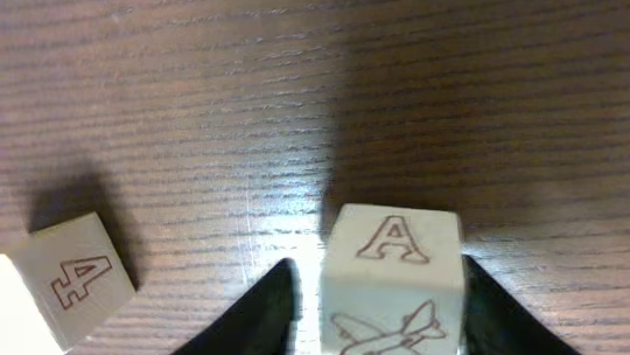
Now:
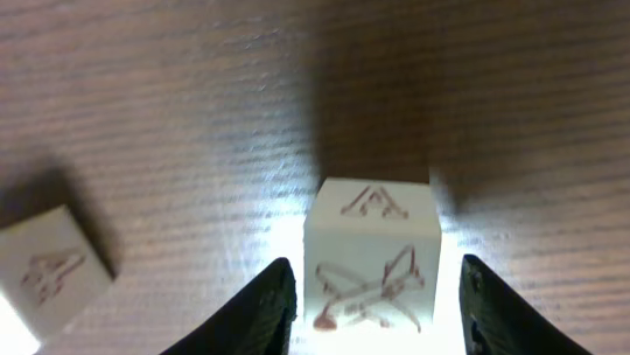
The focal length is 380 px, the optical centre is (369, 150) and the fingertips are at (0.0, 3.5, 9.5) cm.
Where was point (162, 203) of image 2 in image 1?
[191, 214]
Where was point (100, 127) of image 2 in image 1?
[139, 135]
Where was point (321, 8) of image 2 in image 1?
[364, 26]
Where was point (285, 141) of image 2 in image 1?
[319, 158]
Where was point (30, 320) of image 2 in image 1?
[55, 326]
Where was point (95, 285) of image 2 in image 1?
[118, 294]
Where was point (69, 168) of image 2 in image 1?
[105, 173]
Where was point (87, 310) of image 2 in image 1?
[109, 319]
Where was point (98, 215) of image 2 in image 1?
[128, 222]
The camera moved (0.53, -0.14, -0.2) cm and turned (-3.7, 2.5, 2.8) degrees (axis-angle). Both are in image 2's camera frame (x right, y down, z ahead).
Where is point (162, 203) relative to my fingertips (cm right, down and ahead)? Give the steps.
Same point in image 1: (191, 214)
Lens distortion: small
Without the rotation = (191, 214) rotated by (3.7, -2.5, -2.8) degrees = (175, 199)
Parallax in x = 175 − 162 = 13 px
Pixels from centre = 175 − 369 = -194 px
Depth = (focal length × move right − pixels from centre × move ahead) ÷ parallax = (380 × 0.53 − (-194) × (-0.2)) ÷ 13 = (201.4 − 38.8) ÷ 13 = 162.6 ÷ 13 = 12.5 cm
Right of the camera = (x − centre x) × depth ÷ focal length = (162 − 369) × 12.5 ÷ 380 = -6.8 cm
Down from the camera = (y − centre y) × depth ÷ focal length = (203 − 150) × 12.5 ÷ 380 = 1.7 cm
From the fingertips = (right, down, depth) − fingertips = (-6.8, 1.7, 12.5) − (0.0, 3.5, 9.5) = (-6.8, -1.8, 3.0) cm
Would the fingertips close on that exact spot? no
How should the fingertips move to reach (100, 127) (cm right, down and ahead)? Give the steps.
Same point in image 1: (139, 135)
Lens distortion: small
Without the rotation = (139, 135) rotated by (3.7, -2.5, -2.8) degrees = (114, 122)
Parallax in x = 114 − 100 = 14 px
Pixels from centre = 114 − 369 = -255 px
Depth = (focal length × move right − pixels from centre × move ahead) ÷ parallax = (380 × 0.53 − (-255) × (-0.2)) ÷ 14 = (201.4 − 51) ÷ 14 = 150.4 ÷ 14 = 10.7 cm
Right of the camera = (x − centre x) × depth ÷ focal length = (100 − 369) × 10.7 ÷ 380 = -7.6 cm
Down from the camera = (y − centre y) × depth ÷ focal length = (127 − 150) × 10.7 ÷ 380 = -0.6 cm
From the fingertips = (right, down, depth) − fingertips = (-7.6, -0.6, 10.7) − (0.0, 3.5, 9.5) = (-7.6, -4.1, 1.2) cm
Would the fingertips close on that exact spot? no
